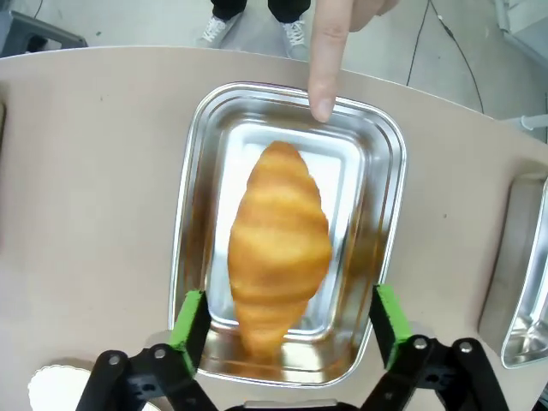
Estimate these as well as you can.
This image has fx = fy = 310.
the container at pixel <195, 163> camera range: 172 millimeters.
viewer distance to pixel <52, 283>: 231 millimeters.
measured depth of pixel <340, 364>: 196 millimeters.
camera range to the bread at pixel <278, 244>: 172 millimeters.
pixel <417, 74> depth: 1071 millimeters.
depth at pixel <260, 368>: 195 millimeters.
